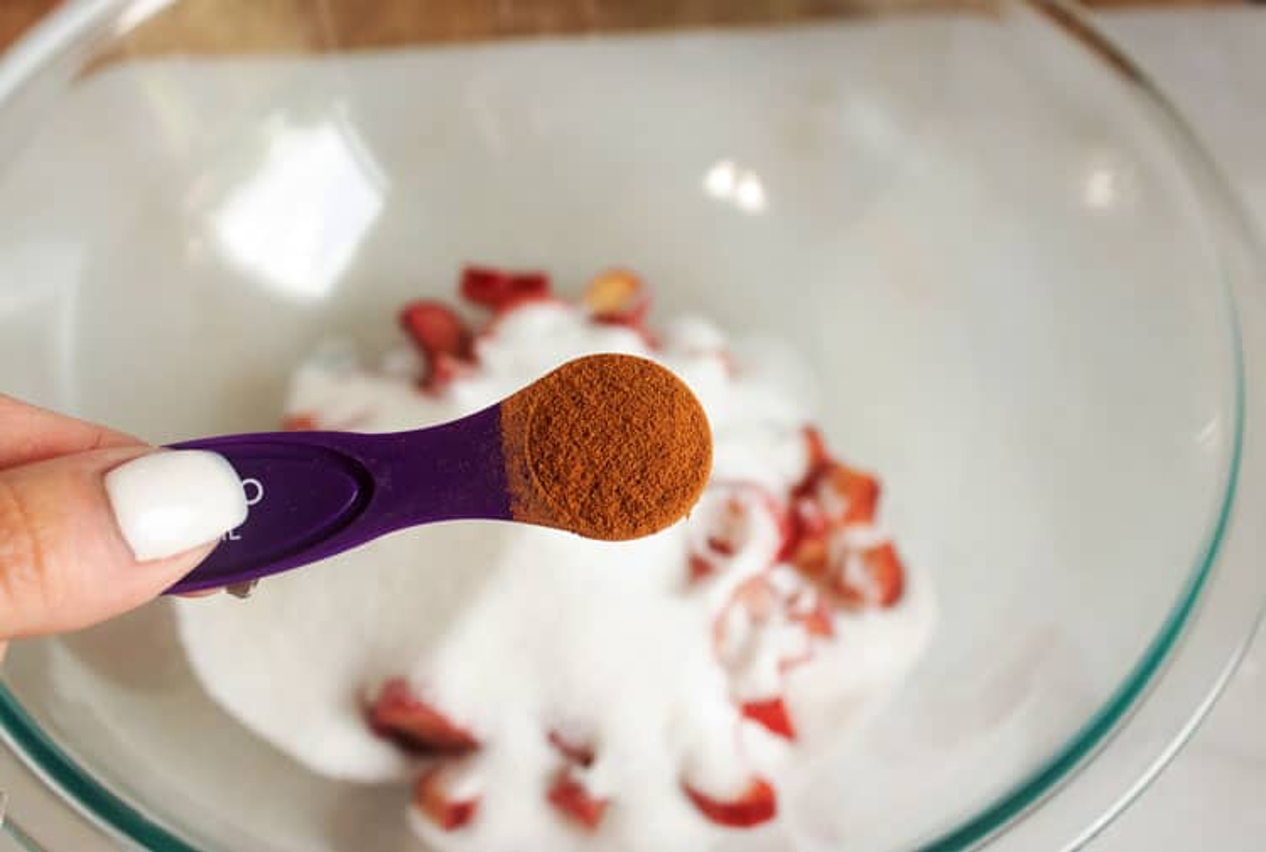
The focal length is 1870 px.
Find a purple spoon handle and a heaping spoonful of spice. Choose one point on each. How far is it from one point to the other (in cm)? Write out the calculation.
Purple spoon handle: pixel (350, 490), depth ≈ 22.0 cm
Heaping spoonful of spice: pixel (473, 471), depth ≈ 22.0 cm
Gap across the image ≈ 1.5 cm
Depth gap = 22.0 - 22.0 = 0.0 cm
Straight-line distance = sqrt(gap across the image^2 + depth gap^2) = sqrt(1.5^2 + 0.0^2) = 1.5 cm
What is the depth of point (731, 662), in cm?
25.4
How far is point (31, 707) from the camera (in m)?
0.230
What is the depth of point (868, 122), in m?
0.328
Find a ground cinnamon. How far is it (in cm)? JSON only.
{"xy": [606, 447], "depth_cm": 21.2}
